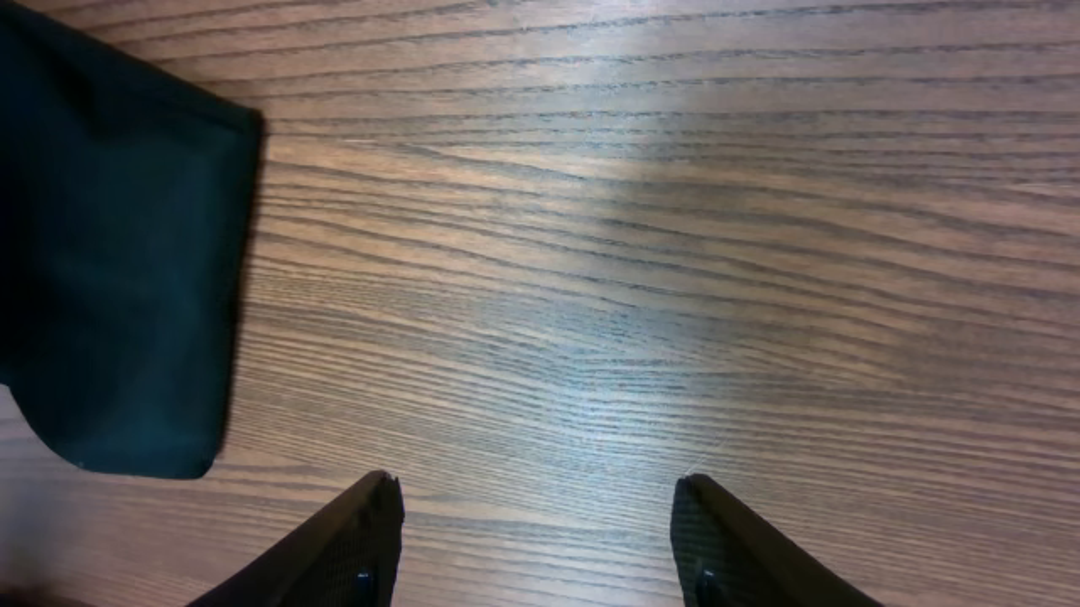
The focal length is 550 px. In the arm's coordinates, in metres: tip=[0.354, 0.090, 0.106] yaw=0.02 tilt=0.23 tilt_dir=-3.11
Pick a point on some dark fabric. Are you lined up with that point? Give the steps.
Dark fabric: at (129, 150)
Going straight down, the gripper lands at: (608, 268)
Gap right in the picture ≈ -0.194 m
Gap up in the picture ≈ 0.036 m
Picture right, in the arm's axes = (cos(yaw), sin(yaw)) = (cos(0.02), sin(0.02)) = (1.000, 0.020)
Picture up, in the arm's axes = (-sin(yaw), cos(yaw)) = (-0.020, 1.000)
Move = gap right × picture right + gap up × picture up = -0.194 × (1.000, 0.020) + 0.036 × (-0.020, 1.000) = (-0.195, 0.032) m
New position = tip + move = (0.354, 0.090) + (-0.195, 0.032) = (0.159, 0.122) m
Length of the move = √((-0.195)² + 0.032²) = 0.198 m
Lined up (within 0.02 m)? 0.198 ≥ 0.02, so no
